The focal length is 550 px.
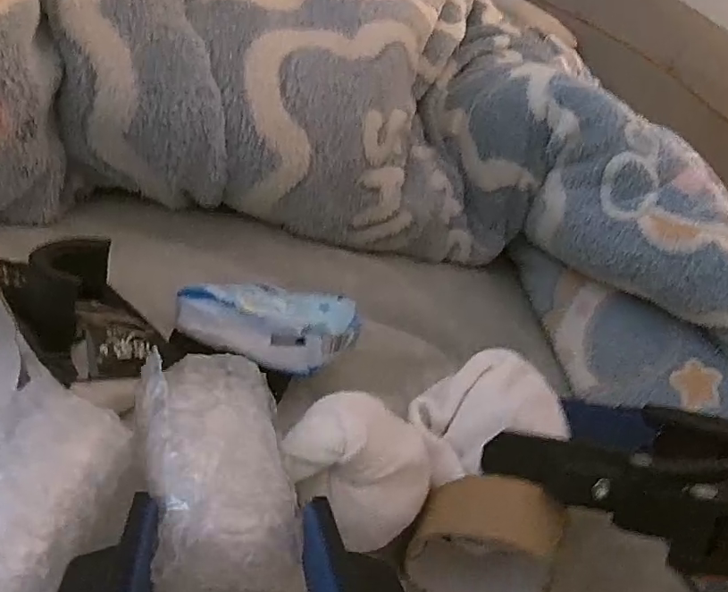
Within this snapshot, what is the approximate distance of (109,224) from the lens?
242 millimetres

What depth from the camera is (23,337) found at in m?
0.141

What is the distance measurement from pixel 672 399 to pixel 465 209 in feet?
0.612

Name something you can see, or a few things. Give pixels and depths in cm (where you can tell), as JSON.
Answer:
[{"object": "tape ring", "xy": [485, 531]}, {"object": "black wrapper", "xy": [92, 325], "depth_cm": 15.4}]

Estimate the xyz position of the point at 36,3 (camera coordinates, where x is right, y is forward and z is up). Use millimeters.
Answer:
(-122, 173, 127)

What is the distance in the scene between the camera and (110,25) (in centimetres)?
19.5

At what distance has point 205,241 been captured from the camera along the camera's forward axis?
26.4 centimetres

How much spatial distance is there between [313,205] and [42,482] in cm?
20.8

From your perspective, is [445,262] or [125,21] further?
[445,262]

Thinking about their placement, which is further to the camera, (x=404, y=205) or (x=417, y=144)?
(x=417, y=144)

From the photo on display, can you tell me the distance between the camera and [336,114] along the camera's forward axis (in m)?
0.266

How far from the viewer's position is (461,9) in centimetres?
42.8

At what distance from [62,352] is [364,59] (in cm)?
22.2

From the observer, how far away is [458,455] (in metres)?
0.169

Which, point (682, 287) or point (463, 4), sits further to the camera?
point (463, 4)

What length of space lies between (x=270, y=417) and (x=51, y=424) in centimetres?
5.6

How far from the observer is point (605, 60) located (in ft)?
5.120

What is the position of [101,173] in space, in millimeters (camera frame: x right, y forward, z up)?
(-119, 232, 61)
